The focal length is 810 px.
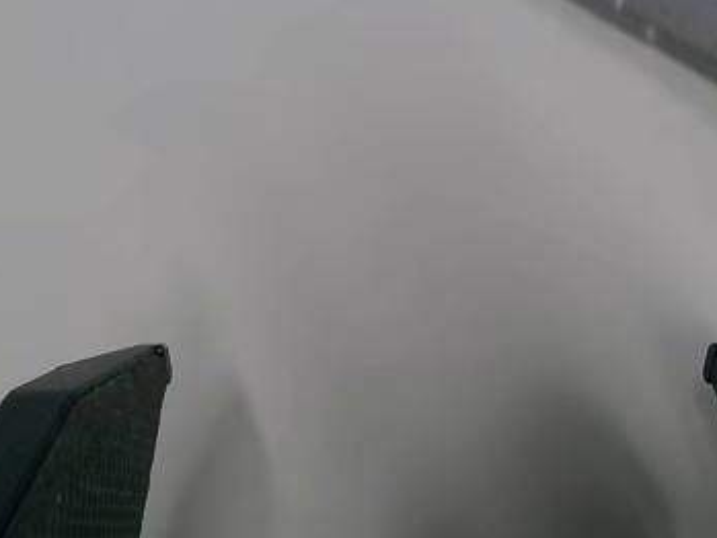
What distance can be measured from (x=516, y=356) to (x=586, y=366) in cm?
1.1

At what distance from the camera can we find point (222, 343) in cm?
13.3

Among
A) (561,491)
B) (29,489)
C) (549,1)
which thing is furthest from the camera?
(549,1)

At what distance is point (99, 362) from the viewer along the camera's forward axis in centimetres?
9.4

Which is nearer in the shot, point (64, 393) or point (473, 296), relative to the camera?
point (64, 393)

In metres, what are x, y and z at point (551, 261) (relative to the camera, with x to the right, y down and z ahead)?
(0.033, -0.001, 0.137)

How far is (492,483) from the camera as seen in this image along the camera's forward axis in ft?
0.365

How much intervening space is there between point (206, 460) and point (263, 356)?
0.020m

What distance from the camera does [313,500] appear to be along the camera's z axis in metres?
0.113

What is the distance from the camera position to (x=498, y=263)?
13.8 cm

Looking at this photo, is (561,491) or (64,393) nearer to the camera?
(64,393)

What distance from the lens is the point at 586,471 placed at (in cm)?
11.1

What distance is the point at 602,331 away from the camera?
0.411 ft

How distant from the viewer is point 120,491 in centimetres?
8.4

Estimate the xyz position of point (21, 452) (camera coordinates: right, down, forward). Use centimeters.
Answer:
(-2.8, 1.5, 6.7)

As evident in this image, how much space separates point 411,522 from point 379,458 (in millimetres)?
11

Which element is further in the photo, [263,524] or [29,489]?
[263,524]

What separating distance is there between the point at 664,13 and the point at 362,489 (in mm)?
122

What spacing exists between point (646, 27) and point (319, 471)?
0.120 m

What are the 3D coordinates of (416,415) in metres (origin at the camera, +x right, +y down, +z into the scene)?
(0.009, 0.022, 0.120)

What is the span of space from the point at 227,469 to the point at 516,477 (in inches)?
1.65

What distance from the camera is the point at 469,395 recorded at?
121 mm

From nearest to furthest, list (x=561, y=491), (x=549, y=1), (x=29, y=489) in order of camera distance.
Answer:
(x=29, y=489)
(x=561, y=491)
(x=549, y=1)
